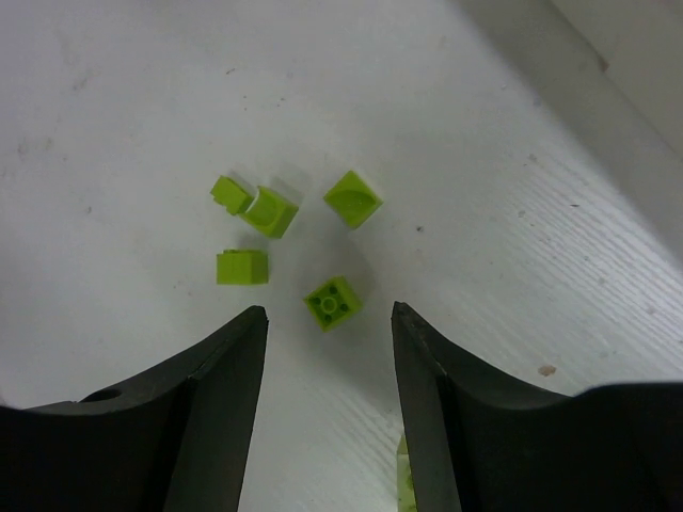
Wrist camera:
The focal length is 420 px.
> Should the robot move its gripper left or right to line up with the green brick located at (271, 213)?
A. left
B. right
A
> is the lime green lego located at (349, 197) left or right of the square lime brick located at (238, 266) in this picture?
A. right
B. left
A
